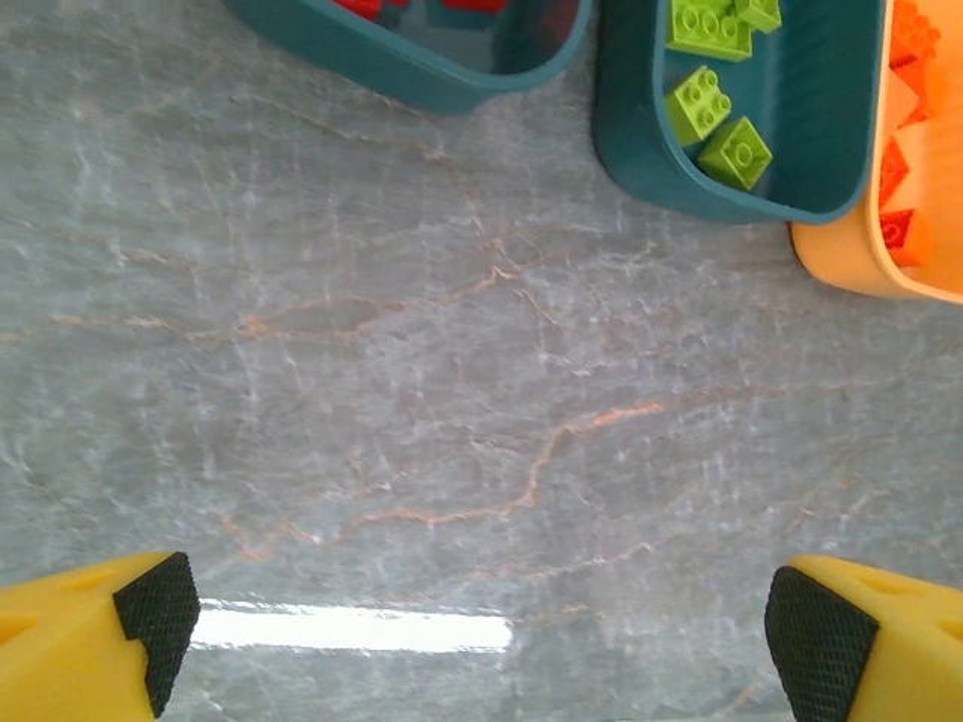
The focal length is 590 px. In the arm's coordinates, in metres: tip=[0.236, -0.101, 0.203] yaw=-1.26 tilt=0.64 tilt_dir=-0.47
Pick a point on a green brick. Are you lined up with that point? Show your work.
Green brick: pixel (707, 29)
Going straight down, the gripper lands at: (286, 438)
Gap right in the picture ~ 0.248 m
Gap up in the picture ~ 0.233 m
Picture right, in the arm's axes = (cos(yaw), sin(yaw)) = (cos(-1.26), sin(-1.26)) = (0.306, -0.952)
Picture up, in the arm's axes = (-sin(yaw), cos(yaw)) = (0.952, 0.306)
Move = gap right * picture right + gap up * picture up = 0.248 * (0.306, -0.952) + 0.233 * (0.952, 0.306) = (0.298, -0.165) m
New position = tip + move = (0.236, -0.101) + (0.298, -0.165) = (0.534, -0.266) m
Distance to move = sqrt(0.298**2 + (-0.165)**2) = 0.341 m
Lined up (within 0.02 m)? 0.341 >= 0.02, so no
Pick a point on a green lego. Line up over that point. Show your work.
Green lego: pixel (738, 157)
Going straight down, the gripper lands at: (286, 438)
Gap right in the picture ~ 0.256 m
Gap up in the picture ~ 0.153 m
Picture right, in the arm's axes = (cos(yaw), sin(yaw)) = (cos(-1.26), sin(-1.26)) = (0.306, -0.952)
Picture up, in the arm's axes = (-sin(yaw), cos(yaw)) = (0.952, 0.306)
Move = gap right * picture right + gap up * picture up = 0.256 * (0.306, -0.952) + 0.153 * (0.952, 0.306) = (0.224, -0.197) m
New position = tip + move = (0.236, -0.101) + (0.224, -0.197) = (0.460, -0.298) m
Distance to move = sqrt(0.224**2 + (-0.197)**2) = 0.298 m
Lined up to begin with (within 0.02 m)? 0.298 >= 0.02, so no
